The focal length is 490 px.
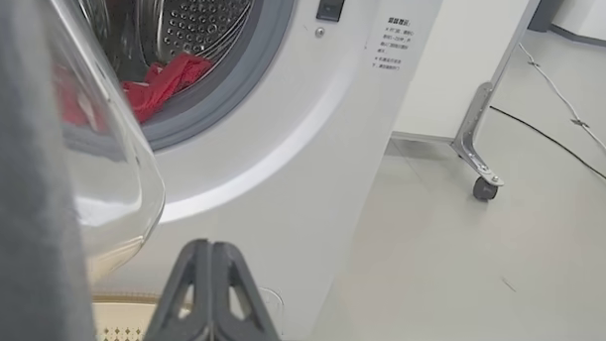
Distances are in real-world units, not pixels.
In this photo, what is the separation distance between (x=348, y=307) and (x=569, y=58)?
9.053 ft

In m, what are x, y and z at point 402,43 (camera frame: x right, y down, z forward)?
(0.085, -0.111, 0.458)

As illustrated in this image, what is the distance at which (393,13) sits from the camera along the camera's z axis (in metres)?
0.439

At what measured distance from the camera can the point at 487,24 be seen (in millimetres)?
1180

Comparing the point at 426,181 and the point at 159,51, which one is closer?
the point at 159,51

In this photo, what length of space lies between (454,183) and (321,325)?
679 millimetres

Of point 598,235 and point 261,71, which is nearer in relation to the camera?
point 261,71

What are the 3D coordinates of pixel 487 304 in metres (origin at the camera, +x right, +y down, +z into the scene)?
(0.329, 0.245, 0.920)

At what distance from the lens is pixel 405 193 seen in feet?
3.921

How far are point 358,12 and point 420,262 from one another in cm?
64.0

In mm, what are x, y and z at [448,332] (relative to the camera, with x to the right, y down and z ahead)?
(237, 268, 826)

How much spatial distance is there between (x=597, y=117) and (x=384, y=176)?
130.4 cm

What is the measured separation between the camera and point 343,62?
46.4 cm

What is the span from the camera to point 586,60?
3.076 meters

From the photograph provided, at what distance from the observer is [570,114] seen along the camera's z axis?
2049mm

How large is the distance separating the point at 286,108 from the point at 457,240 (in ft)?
2.363

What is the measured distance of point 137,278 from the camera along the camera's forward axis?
1.723 ft

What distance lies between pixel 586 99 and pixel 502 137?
88.0cm

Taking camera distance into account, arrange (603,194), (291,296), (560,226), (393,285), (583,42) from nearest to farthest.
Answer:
(291,296), (393,285), (560,226), (603,194), (583,42)

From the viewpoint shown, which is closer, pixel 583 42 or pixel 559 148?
pixel 559 148

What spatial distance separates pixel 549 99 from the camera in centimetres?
215.5

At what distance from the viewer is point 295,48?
0.452m

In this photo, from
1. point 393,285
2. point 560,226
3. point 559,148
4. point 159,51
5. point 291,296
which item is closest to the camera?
point 291,296
